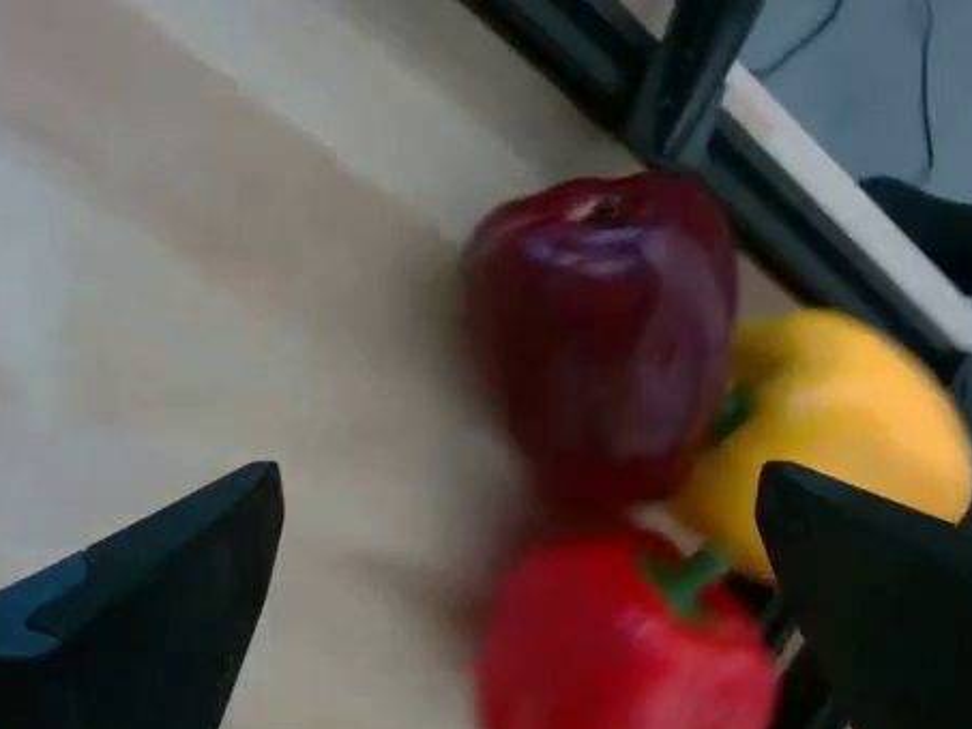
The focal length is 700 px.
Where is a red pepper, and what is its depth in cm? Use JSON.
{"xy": [629, 678], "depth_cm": 17.2}
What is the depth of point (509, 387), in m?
0.17
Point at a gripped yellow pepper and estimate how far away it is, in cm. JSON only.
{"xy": [840, 406], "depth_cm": 17.6}
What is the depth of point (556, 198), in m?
0.16
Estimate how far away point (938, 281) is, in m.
0.25
